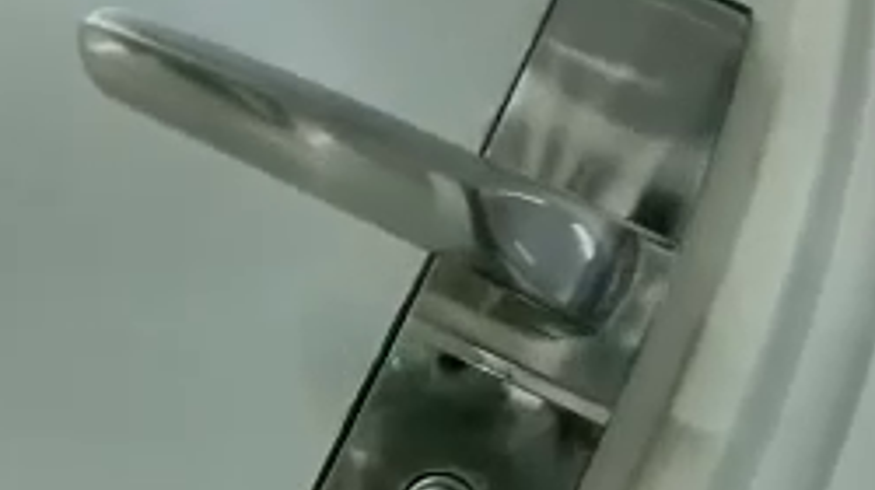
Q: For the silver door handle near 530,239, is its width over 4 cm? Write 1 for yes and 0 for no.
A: 0
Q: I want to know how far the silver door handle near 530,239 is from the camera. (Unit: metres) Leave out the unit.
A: 0.092
